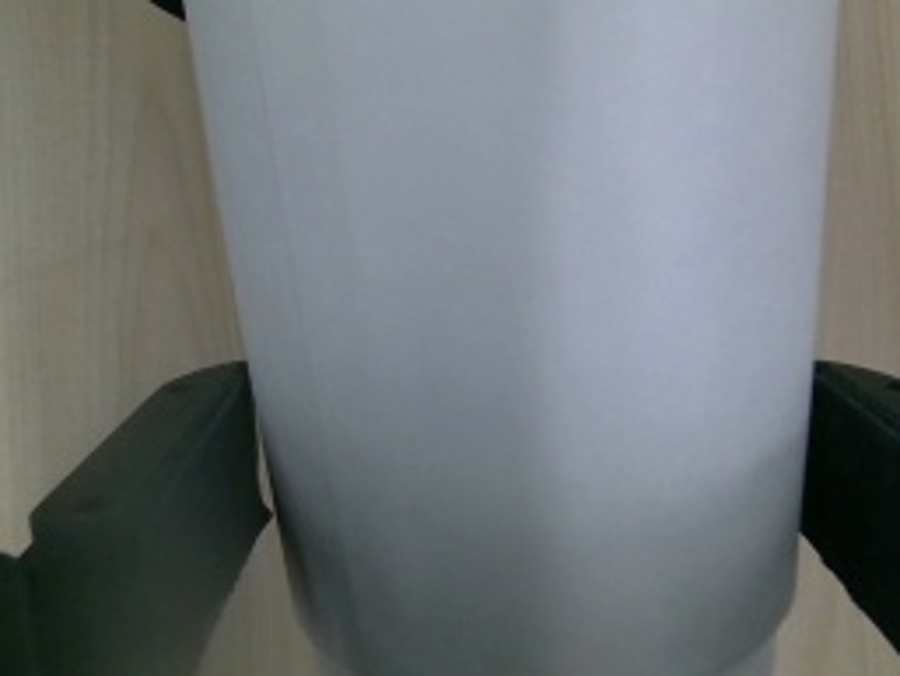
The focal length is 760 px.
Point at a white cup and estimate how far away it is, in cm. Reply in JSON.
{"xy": [516, 117], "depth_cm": 5.7}
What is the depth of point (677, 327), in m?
0.065
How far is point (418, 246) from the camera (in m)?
0.062
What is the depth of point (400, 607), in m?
0.074
